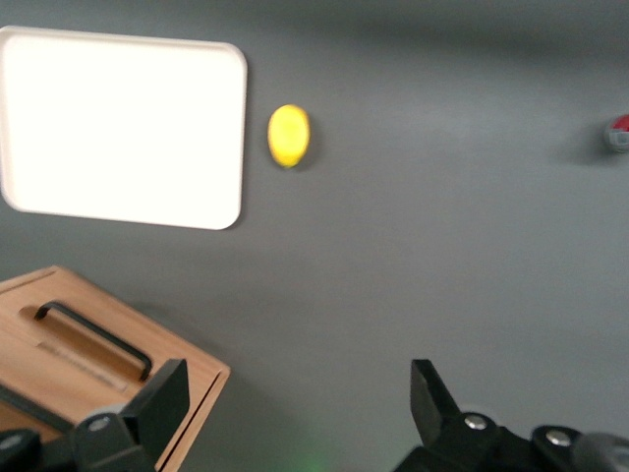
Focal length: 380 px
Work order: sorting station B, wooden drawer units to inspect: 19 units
1. Tell me how far into the scene the drawer handle at pixel (99,331) sits, measured from the camera. (Unit: mm)
Roughly 497 mm from the viewpoint.
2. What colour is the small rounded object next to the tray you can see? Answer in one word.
Yellow
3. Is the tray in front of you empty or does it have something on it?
Empty
4. closer one? point (383,402) / point (393,88)
Point (393,88) is closer to the camera.
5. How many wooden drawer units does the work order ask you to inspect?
The work order asks for 19 units to be inspected.
6. Camera-to-point (506,298) range in mm?
The camera is 598 mm from point (506,298).
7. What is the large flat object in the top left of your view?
A white tray
8. From where this photo was taken, how far away is point (65,212) in mm?
About 602 mm.
